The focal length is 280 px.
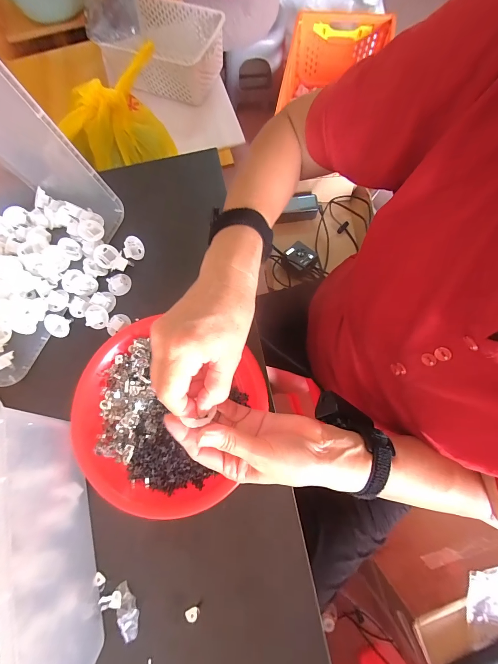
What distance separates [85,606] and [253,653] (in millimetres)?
190

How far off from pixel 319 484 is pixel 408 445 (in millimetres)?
113

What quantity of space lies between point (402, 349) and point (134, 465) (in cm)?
32.6

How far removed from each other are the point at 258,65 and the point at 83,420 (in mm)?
1890

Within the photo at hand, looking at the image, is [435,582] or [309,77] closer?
[435,582]

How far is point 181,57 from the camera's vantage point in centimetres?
88.9

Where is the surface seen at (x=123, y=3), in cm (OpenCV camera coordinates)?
(-33.7, -88.2, 76.4)

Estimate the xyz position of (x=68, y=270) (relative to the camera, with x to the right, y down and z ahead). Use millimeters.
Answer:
(-250, -85, 396)

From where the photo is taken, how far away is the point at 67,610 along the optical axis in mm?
304

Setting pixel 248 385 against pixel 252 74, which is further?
pixel 252 74

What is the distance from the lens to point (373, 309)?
31.0 cm

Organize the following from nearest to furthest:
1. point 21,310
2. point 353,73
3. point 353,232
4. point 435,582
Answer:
point 353,73 < point 21,310 < point 435,582 < point 353,232

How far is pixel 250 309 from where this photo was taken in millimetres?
233

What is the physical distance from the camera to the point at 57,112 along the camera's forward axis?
3.749 feet

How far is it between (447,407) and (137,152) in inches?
31.60

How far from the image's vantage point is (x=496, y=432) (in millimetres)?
224

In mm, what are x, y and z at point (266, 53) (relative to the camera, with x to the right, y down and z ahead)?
(78, -1271, 1303)

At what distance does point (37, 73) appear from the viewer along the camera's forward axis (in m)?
1.006

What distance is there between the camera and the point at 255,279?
23.9 cm

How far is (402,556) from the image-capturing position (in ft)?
2.189

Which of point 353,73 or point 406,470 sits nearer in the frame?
point 353,73

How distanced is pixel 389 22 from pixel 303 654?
1960 millimetres

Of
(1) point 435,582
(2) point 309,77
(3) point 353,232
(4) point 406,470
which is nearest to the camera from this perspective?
(4) point 406,470
